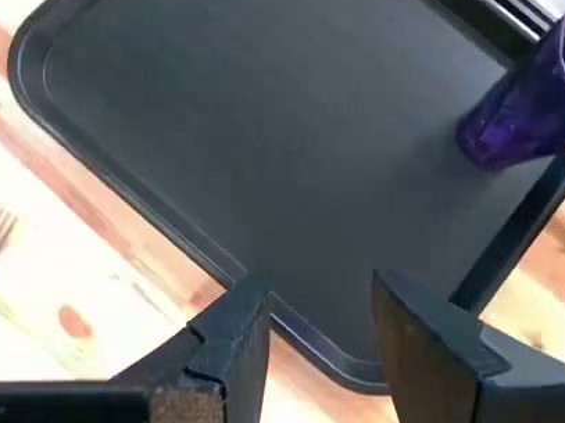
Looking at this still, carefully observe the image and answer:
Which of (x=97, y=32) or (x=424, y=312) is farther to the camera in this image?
(x=97, y=32)

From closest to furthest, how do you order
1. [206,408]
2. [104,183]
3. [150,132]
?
1. [206,408]
2. [104,183]
3. [150,132]

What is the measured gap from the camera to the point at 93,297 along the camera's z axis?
37.8 centimetres

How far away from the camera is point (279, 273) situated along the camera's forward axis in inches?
15.24

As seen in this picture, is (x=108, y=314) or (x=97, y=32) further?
(x=97, y=32)

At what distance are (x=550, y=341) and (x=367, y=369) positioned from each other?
0.17 meters

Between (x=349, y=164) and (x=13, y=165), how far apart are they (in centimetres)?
29.5

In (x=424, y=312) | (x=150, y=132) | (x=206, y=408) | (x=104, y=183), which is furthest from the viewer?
(x=150, y=132)

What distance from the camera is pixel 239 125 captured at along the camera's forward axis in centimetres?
40.4

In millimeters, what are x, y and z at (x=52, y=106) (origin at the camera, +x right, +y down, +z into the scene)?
(-202, -92, 392)

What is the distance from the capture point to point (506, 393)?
0.181 ft

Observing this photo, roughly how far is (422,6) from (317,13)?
4.08 inches

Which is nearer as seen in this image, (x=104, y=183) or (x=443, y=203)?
(x=104, y=183)

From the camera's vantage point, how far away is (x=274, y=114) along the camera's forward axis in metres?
0.41

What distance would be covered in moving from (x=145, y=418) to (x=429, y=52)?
452 mm

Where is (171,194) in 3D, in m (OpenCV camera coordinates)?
(-0.096, -0.015, 0.391)

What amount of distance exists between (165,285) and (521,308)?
0.31 metres

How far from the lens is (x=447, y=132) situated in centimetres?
41.5

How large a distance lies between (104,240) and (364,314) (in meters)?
0.23

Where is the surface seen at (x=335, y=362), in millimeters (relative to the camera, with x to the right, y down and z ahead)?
(43, 122, 365)

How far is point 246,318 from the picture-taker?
0.08 metres

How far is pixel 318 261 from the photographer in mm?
391

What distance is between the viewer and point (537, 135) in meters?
0.31
